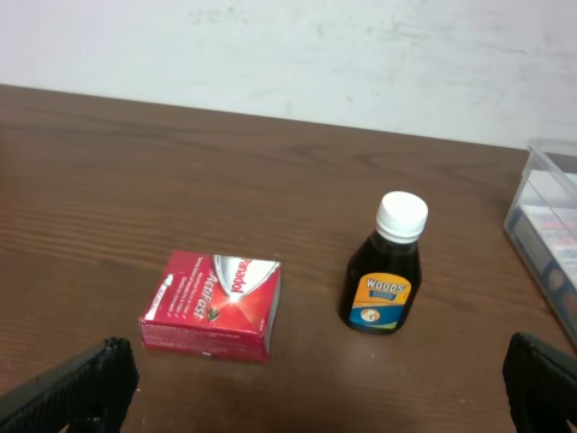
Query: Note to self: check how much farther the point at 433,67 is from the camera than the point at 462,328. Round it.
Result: 9 inches
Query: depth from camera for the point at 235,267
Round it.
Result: 12 inches
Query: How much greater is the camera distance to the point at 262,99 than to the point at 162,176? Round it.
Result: 5 inches
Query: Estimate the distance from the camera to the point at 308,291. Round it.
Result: 13 inches
